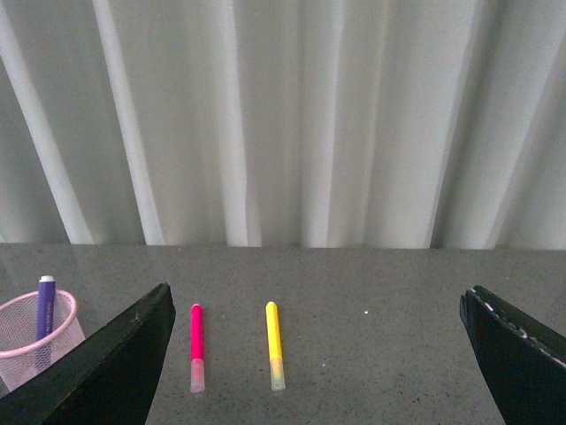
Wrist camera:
From where the camera stands, is point <369, 376> or point <156, 275> closer? Use a full sentence.
=> Of the two, point <369, 376> and point <156, 275>, the one nearest the camera is point <369, 376>.
distance camera point <49, 64>
Use a full sentence.
=> The distance between the camera and point <49, 64> comes out to 20.5 in.
Could you estimate how far point <366, 258> is from the camera? Tell me briefly.
=> The depth of point <366, 258> is 24.6 in.
